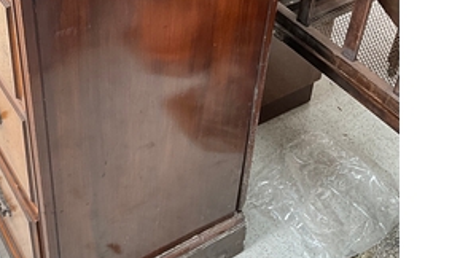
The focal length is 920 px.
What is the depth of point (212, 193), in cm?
185.9
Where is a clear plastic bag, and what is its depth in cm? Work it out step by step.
Location: (325, 196)
Opposite edges: (255, 158), (389, 231)
Size in pixels = sqrt((389 - 255)^2 + (231 - 158)^2) = 153 px
True size ≈ 34.8 cm
Distance = focal length * true size / size in pixels = 920 * 34.8 / 153 = 209.3 cm
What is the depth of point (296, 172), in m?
2.165
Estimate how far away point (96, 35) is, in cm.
145.0
